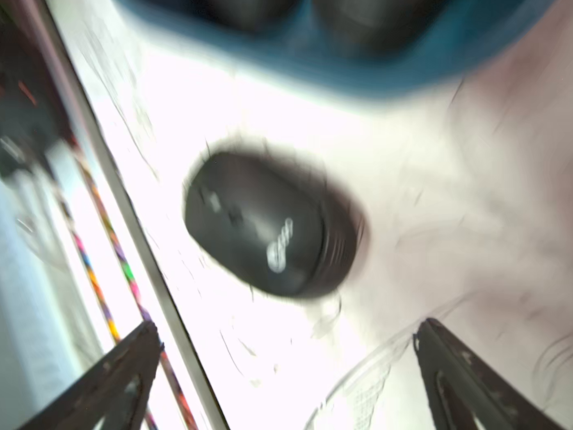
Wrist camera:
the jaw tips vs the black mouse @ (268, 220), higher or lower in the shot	lower
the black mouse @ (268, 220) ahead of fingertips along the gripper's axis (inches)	2
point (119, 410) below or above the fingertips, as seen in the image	below
